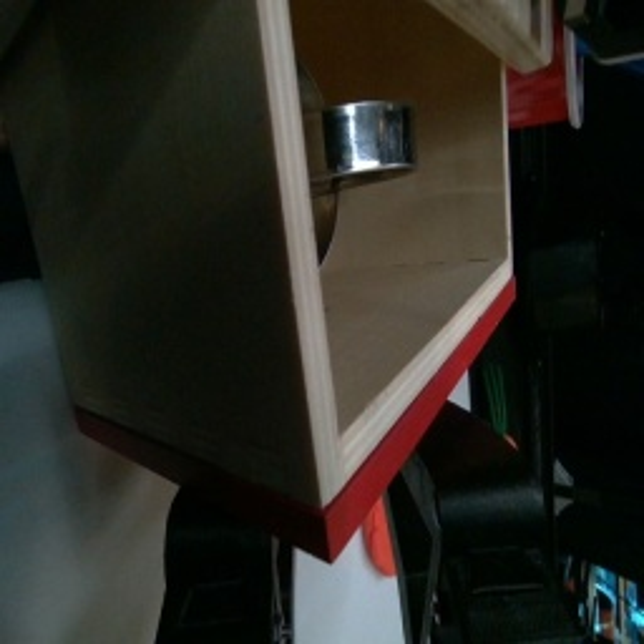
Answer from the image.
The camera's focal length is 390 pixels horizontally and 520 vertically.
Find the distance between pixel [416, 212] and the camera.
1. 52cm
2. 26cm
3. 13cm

3.

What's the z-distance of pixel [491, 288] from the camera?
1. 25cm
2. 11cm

2.

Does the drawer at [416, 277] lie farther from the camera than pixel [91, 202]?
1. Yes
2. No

1.

